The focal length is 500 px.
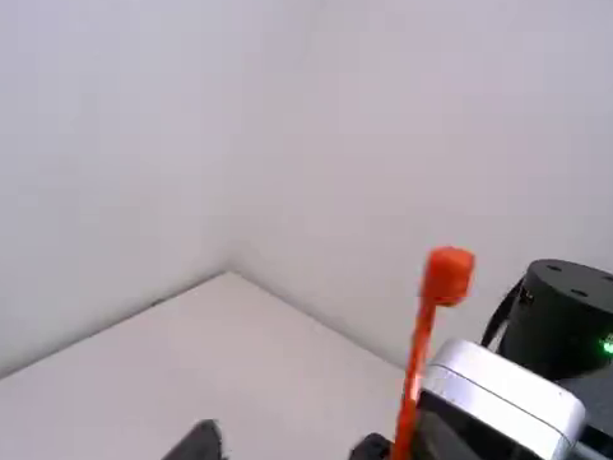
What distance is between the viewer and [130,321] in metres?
0.749

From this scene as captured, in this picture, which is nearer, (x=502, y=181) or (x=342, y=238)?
(x=502, y=181)

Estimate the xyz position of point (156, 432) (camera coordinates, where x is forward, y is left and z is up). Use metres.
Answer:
(0.572, 0.177, -0.238)

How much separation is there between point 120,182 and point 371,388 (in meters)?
0.520

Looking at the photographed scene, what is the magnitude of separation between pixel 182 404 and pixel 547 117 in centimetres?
68.7

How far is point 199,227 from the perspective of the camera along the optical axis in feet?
2.820

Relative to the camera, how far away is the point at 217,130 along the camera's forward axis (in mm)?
782

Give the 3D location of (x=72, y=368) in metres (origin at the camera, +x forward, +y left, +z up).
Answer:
(0.614, 0.293, -0.174)

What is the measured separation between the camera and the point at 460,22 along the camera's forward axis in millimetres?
806

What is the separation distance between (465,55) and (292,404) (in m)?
0.611

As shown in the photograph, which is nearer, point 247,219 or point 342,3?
point 342,3

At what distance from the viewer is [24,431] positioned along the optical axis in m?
0.508

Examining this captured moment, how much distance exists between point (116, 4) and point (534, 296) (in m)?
0.491

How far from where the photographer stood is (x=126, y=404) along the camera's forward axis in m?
0.596

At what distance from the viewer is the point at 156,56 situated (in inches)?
23.46

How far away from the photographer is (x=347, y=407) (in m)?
0.764

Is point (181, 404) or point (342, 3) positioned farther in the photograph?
point (342, 3)

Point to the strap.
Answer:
(412, 385)
